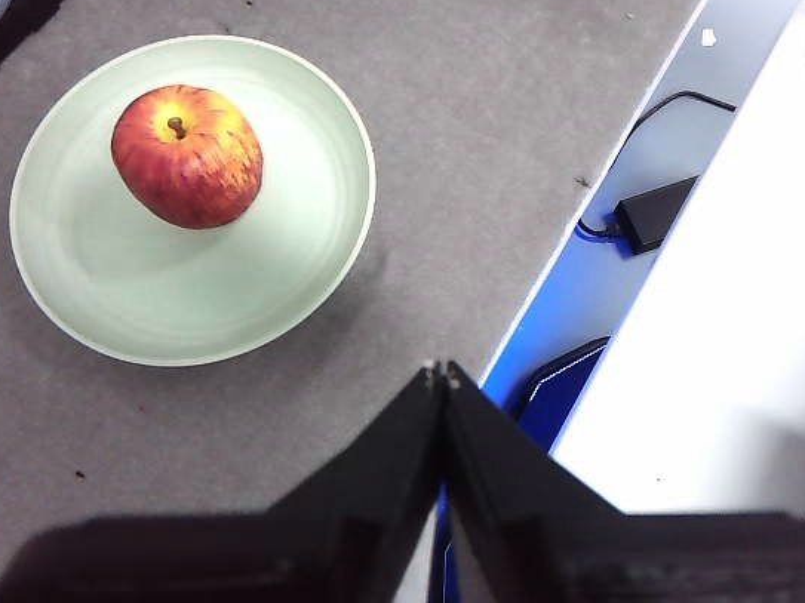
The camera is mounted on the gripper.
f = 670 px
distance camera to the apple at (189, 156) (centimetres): 33.5
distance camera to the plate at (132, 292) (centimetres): 37.7
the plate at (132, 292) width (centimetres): 19.9
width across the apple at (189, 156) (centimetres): 7.0
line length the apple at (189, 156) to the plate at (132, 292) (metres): 0.095
